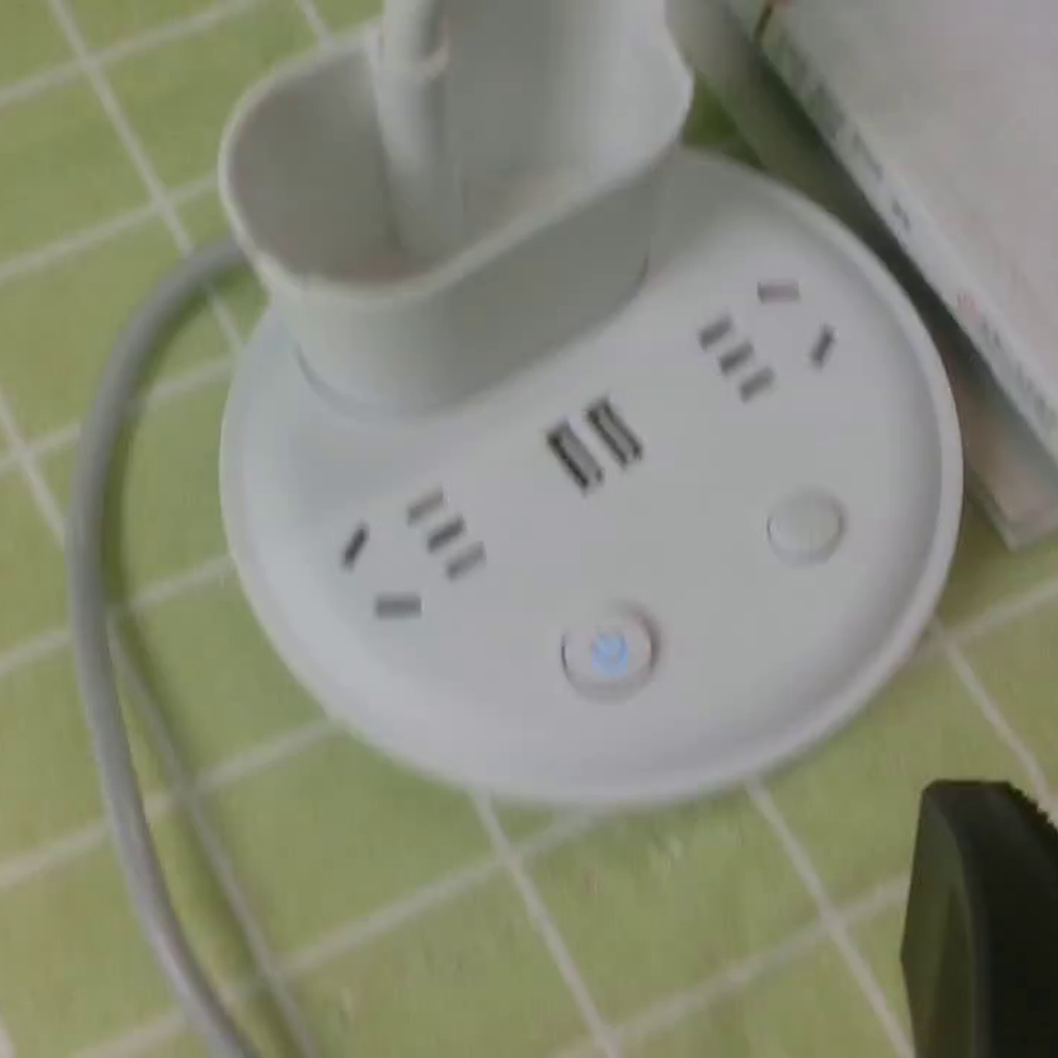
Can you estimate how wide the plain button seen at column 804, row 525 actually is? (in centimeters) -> Best guess: 1.3 centimeters.
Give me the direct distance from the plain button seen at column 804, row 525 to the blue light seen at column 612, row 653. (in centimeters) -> Estimated: 4.1 centimeters.
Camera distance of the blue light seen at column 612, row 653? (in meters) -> It's about 0.226 meters away.
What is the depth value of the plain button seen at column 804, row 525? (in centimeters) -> 23.3 centimeters, roughly.
